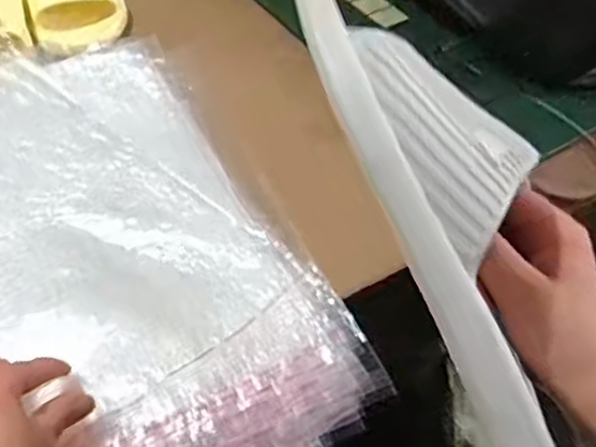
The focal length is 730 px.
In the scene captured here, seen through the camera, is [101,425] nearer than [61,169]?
Yes

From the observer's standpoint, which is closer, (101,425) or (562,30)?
(101,425)

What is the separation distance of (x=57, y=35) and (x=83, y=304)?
1.232 ft

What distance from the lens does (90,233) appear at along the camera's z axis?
0.575m

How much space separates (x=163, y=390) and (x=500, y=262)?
23.8cm

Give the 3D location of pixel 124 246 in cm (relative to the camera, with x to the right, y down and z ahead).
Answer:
(-13.7, 1.8, 56.7)

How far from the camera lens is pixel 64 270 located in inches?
21.71

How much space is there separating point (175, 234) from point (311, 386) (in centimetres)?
16.3

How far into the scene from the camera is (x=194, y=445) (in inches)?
18.76

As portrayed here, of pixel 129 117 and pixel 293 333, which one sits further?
pixel 129 117

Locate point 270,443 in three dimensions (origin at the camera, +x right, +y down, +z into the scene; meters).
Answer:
(-0.020, 0.154, 0.502)

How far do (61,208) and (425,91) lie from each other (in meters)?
0.358

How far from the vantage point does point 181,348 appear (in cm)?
51.2

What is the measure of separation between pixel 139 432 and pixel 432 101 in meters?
0.288

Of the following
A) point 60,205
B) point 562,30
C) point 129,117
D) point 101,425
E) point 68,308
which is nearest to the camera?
point 101,425

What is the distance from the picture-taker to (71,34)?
2.581 ft

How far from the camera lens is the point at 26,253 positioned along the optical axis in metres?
0.558

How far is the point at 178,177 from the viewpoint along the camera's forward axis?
24.10 inches

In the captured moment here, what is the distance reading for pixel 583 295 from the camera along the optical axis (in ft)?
1.295

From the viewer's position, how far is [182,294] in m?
0.542

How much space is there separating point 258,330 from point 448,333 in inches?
9.28

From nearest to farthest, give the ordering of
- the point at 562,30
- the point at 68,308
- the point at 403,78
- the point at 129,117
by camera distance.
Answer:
the point at 403,78
the point at 68,308
the point at 129,117
the point at 562,30

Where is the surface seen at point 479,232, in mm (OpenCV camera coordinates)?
(75, 4, 314)
